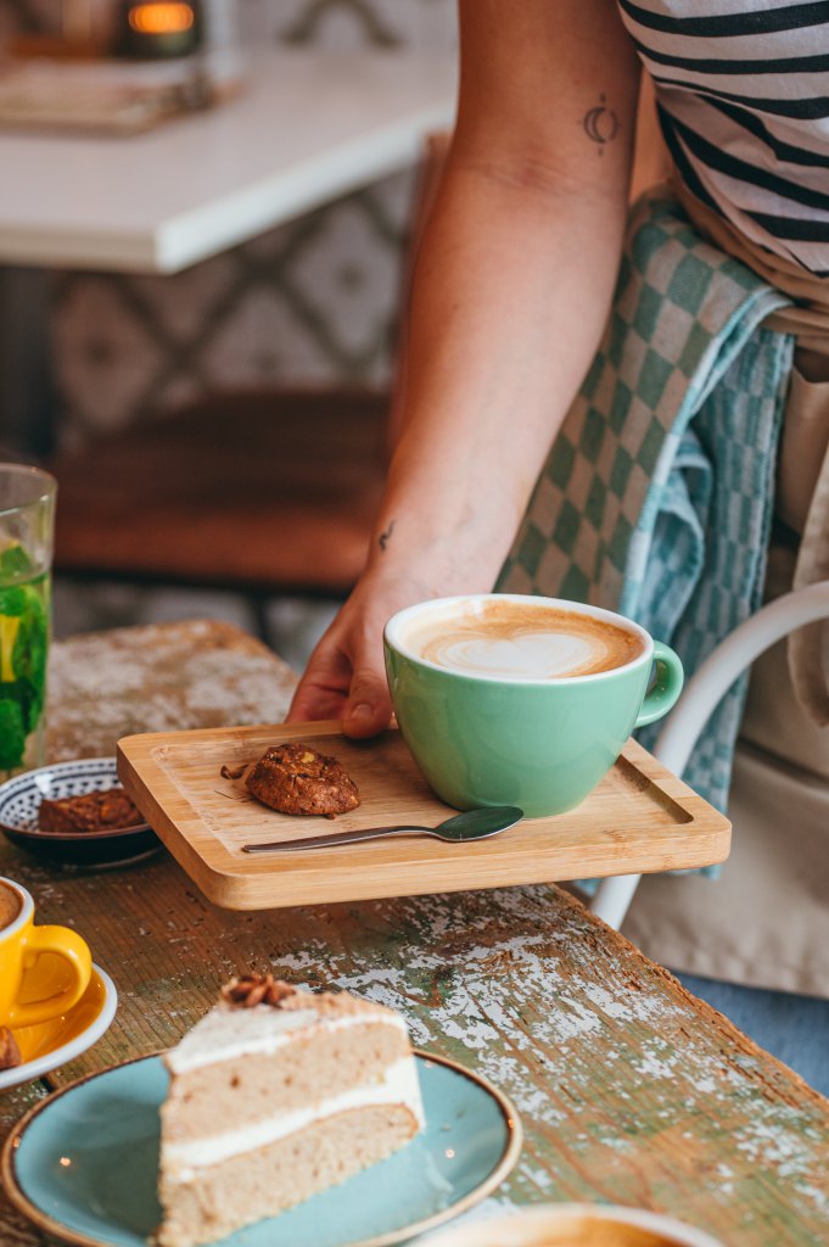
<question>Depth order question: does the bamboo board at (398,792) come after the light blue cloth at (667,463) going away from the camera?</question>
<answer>No.</answer>
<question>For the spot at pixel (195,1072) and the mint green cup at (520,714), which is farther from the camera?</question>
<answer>The mint green cup at (520,714).</answer>
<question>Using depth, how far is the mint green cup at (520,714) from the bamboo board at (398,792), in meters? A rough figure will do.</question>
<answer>0.08m.</answer>
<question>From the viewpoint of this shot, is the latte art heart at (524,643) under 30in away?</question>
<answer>No.</answer>
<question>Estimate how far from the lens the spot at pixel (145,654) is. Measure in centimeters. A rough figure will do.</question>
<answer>143cm.</answer>
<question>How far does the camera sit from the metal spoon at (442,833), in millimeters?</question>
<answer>975mm.</answer>
